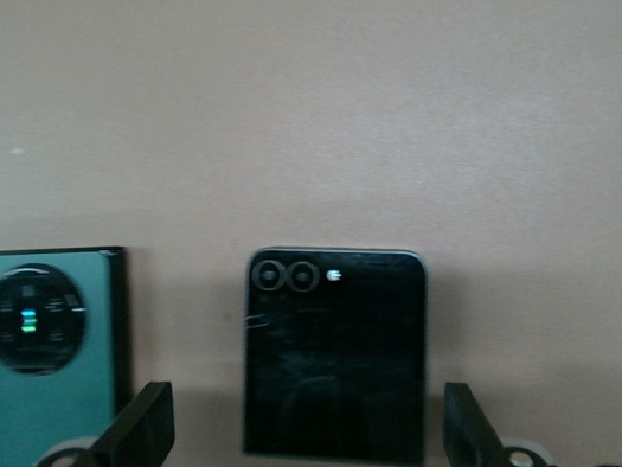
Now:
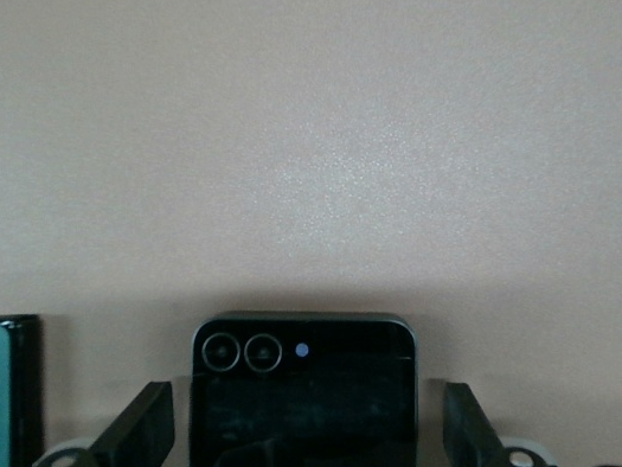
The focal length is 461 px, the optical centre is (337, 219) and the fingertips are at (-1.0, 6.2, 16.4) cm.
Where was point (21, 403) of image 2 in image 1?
[117, 317]
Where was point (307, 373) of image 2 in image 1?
[339, 294]
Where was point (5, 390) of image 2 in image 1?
[105, 305]
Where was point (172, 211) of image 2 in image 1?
[228, 164]
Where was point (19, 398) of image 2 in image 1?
[115, 313]
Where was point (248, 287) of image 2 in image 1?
[290, 227]
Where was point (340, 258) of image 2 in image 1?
[367, 204]
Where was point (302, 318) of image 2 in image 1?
[334, 251]
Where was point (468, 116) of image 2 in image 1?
[479, 81]
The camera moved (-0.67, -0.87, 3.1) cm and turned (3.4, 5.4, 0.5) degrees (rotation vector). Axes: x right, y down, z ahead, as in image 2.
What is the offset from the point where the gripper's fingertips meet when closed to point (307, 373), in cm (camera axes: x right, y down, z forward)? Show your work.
Same point in image 1: (339, 294)
Lens distortion: small
Without the rotation = (339, 294) rotated by (-3.4, -5.4, -0.5) degrees = (296, 323)
Parallax in y = 323 - 373 = -50 px
Pixels from centre = 323 - 219 = 104 px
Depth = (focal length * move down - pixels from centre * move ahead) / parallax = (461 * (-0.87) - 104 * 3.1) / (-50) = (-401.07 - 322.4) / (-50) = -723.47 / (-50) = 14.5 cm
Right of the camera = (x - centre x) * depth / focal length = (307 - 337) * 14.5 / 461 = -0.9 cm
Down from the camera = (y - centre y) * depth / focal length = (373 - 219) * 14.5 / 461 = 4.8 cm
Offset = (right, down, depth) - fingertips = (-0.9, 4.8, 14.5) - (-1.0, 6.2, 16.4) = (0.1, -1.4, -1.9) cm
Between the fingers? maybe
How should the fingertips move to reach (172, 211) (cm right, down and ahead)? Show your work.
Same point in image 1: (228, 164)
Lens distortion: small
Without the rotation = (228, 164) rotated by (-3.4, -5.4, -0.5) degrees = (181, 192)
Parallax in y = 192 - 211 = -19 px
Pixels from centre = 192 - 219 = -27 px
Depth = (focal length * move down - pixels from centre * move ahead) / parallax = (461 * (-0.87) - (-27) * 3.1) / (-19) = (-401.07 - (-83.7)) / (-19) = -317.37 / (-19) = 16.7 cm
Right of the camera = (x - centre x) * depth / focal length = (172 - 337) * 16.7 / 461 = -6.0 cm
Down from the camera = (y - centre y) * depth / focal length = (211 - 219) * 16.7 / 461 = -0.3 cm
Offset = (right, down, depth) - fingertips = (-6.0, -0.3, 16.7) - (-1.0, 6.2, 16.4) = (-5.0, -6.5, 0.3) cm
Between the fingers? no
